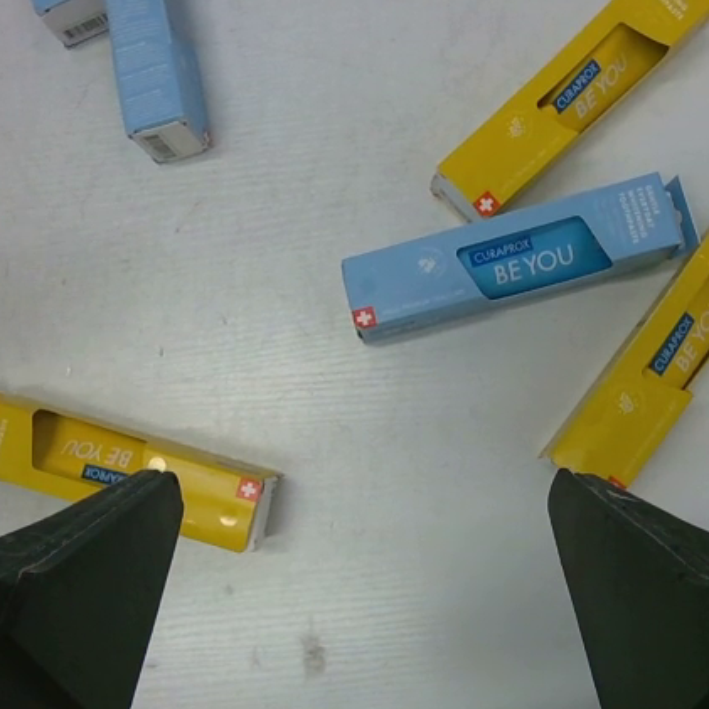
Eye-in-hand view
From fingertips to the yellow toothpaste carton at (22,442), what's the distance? roughly 24.7 cm
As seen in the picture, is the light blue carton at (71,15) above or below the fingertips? above
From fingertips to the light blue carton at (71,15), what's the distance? roughly 34.8 cm
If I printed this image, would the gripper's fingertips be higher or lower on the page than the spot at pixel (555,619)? higher
